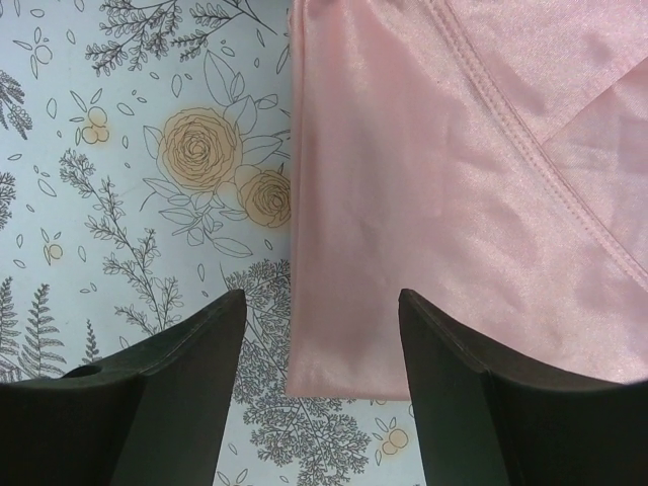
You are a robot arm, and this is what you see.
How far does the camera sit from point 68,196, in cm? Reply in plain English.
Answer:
From the lens, point 68,196 is about 19.6 cm away.
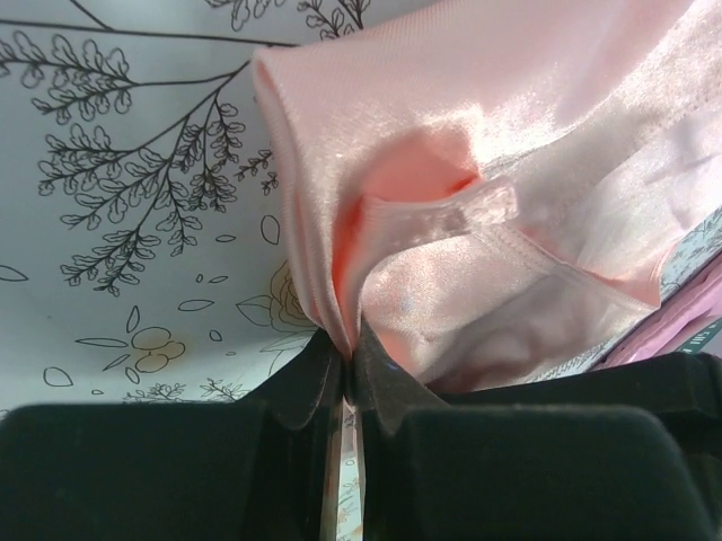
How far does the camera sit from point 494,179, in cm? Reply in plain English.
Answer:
From the lens, point 494,179 is about 13.7 cm away.
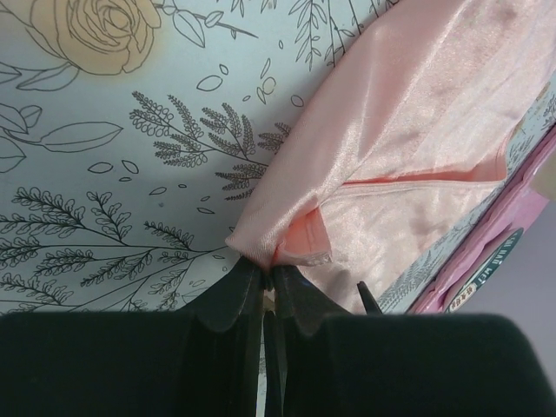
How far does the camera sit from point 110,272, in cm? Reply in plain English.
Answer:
From the lens, point 110,272 is about 12.6 cm away.
